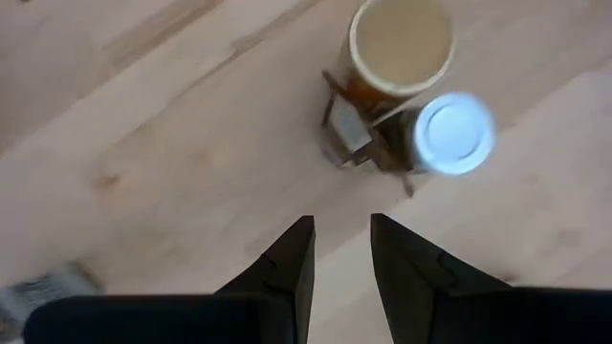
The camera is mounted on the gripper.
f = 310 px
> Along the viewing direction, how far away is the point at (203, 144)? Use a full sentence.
In this image, the depth of the point at (203, 144) is roughly 270 mm.
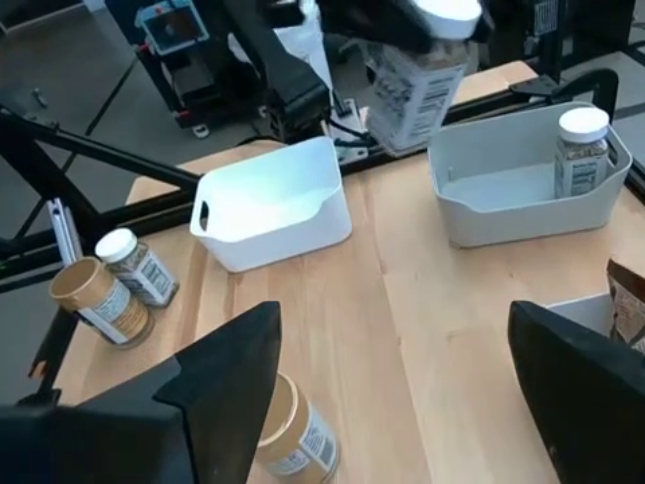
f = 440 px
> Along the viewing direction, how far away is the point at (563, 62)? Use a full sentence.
In this image, the depth of the point at (563, 62) is roughly 2209 mm.
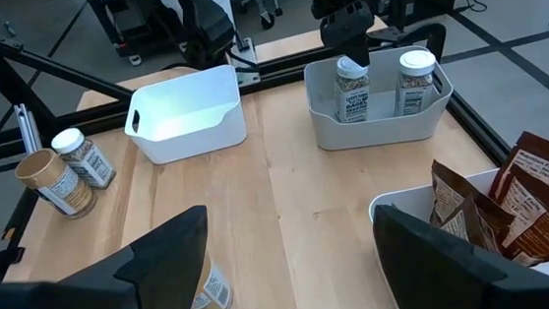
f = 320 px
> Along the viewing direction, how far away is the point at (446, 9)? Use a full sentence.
In this image, the depth of the point at (446, 9) is roughly 2399 mm.
